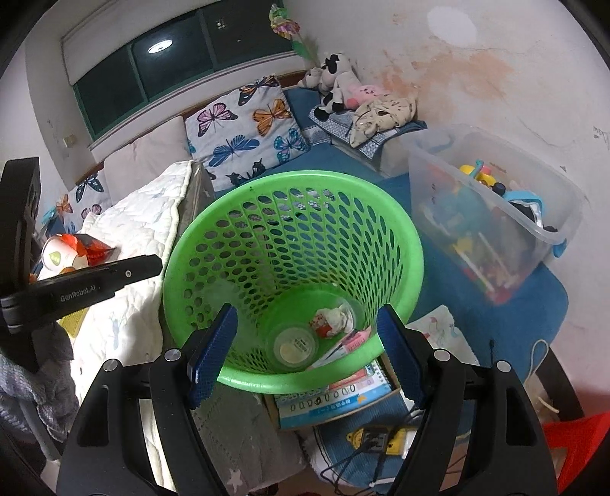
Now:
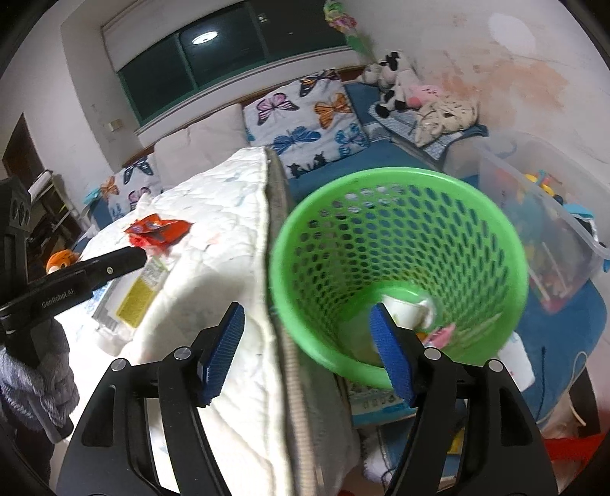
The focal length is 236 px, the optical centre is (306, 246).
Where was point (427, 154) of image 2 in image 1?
[363, 154]
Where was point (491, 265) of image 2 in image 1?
[392, 263]
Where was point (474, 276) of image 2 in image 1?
[381, 274]
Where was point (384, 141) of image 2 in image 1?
[325, 144]
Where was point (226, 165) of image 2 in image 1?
[158, 180]
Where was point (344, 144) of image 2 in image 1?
[282, 150]
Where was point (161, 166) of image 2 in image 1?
[109, 182]
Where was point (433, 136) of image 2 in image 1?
[367, 136]
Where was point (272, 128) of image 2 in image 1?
[211, 139]
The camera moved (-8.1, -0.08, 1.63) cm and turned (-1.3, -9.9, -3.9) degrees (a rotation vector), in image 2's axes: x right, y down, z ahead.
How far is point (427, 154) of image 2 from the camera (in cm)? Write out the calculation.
Match in image 1: (363, 154)
Lens distortion: too large to triangulate
Estimated depth: about 78.2 cm
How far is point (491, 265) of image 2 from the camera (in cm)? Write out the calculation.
Match in image 1: (392, 263)
Lens distortion: too large to triangulate
Estimated depth: about 20.9 cm
